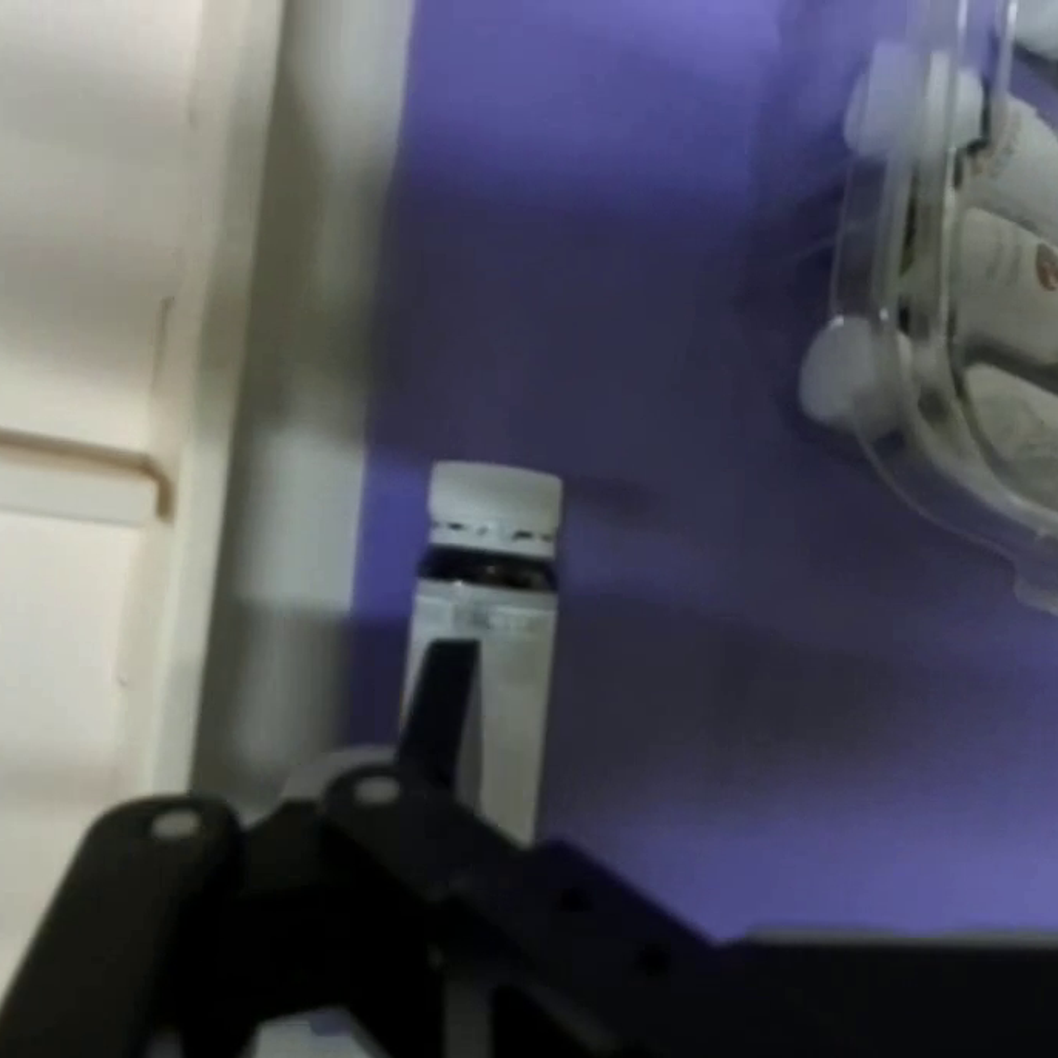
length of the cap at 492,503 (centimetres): 2.2
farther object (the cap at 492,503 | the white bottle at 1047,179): white bottle
